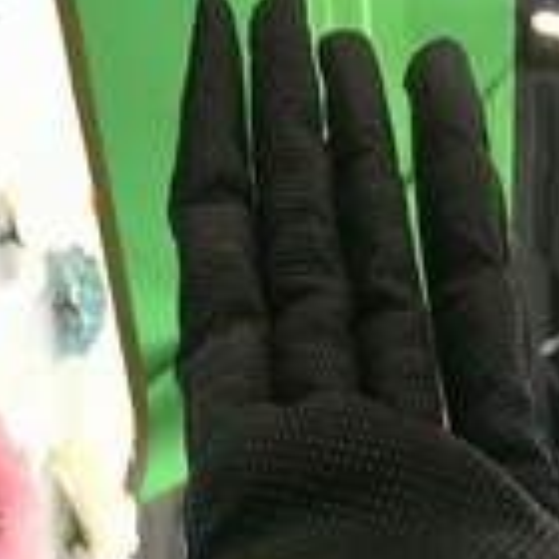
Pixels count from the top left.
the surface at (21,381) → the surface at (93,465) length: 9 centimetres
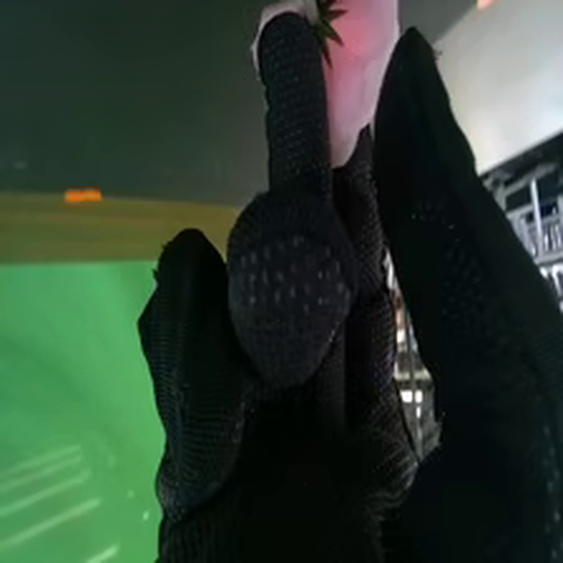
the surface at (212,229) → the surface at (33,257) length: 16 centimetres
